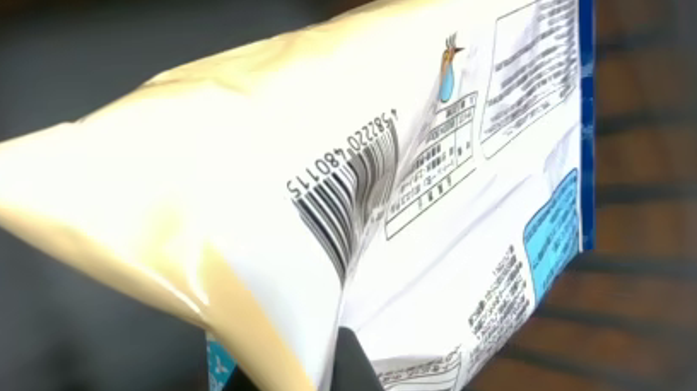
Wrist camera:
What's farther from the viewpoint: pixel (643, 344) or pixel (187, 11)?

pixel (187, 11)

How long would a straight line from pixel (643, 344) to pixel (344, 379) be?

about 19.8 centimetres

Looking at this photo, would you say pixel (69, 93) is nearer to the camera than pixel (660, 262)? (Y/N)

N

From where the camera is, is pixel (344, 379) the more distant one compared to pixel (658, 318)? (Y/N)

N

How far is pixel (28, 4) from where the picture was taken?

about 28.7 centimetres

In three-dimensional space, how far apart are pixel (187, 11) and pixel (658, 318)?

about 30.6 centimetres

